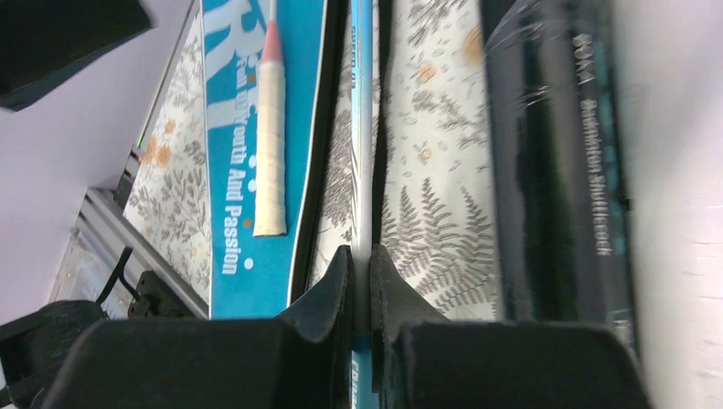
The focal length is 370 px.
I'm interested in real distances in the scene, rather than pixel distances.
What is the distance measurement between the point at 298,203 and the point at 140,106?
1.309 feet

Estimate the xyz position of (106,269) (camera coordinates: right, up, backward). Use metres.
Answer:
(-0.358, -0.084, -0.505)

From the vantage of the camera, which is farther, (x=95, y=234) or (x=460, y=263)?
(x=95, y=234)

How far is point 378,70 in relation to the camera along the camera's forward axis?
1.039 ft

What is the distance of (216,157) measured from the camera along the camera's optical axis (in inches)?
15.36

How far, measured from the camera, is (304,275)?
32.7 cm

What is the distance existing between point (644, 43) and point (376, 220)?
7.88 inches

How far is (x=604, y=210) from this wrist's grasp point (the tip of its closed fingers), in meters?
0.126

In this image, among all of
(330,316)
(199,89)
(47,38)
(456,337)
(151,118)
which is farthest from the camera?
(151,118)

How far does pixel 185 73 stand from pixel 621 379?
1.731 feet

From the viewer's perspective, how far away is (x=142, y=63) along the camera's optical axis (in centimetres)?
54.0

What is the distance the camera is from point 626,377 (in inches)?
1.20

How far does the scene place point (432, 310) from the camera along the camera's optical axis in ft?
0.272

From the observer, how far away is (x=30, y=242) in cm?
53.7

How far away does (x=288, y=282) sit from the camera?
0.325 metres

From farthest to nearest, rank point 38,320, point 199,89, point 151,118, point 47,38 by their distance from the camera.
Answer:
point 151,118 > point 199,89 > point 38,320 > point 47,38

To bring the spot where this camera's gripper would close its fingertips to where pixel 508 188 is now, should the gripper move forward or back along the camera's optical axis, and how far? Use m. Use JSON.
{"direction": "forward", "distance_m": 0.054}

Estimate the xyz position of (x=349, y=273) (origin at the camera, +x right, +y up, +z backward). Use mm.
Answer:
(-5, -20, -112)

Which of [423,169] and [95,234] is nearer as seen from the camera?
[423,169]

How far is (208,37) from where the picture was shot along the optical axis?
0.420 m

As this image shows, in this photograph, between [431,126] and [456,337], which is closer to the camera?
[456,337]

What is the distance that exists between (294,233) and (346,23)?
0.648 ft

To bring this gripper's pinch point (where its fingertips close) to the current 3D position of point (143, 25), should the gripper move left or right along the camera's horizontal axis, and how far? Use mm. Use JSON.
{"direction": "left", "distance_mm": 101}

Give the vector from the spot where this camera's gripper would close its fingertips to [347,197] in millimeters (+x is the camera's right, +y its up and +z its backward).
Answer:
(-14, 28, -172)

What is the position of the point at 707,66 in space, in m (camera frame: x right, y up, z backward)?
(0.150, 0.062, -0.160)

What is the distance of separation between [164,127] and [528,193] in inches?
17.80

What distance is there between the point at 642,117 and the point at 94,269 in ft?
2.103
